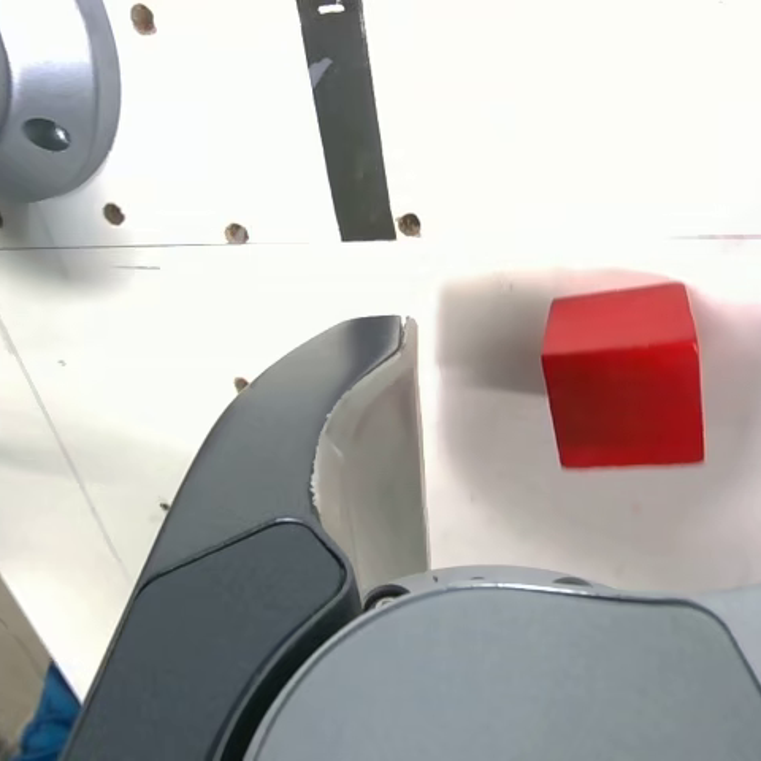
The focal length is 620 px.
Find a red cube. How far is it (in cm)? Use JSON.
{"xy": [623, 376], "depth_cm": 16.7}
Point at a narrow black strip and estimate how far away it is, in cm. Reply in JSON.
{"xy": [346, 119], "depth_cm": 19.0}
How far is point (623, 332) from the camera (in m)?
0.170
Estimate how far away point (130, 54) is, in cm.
19.8
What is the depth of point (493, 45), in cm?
16.9
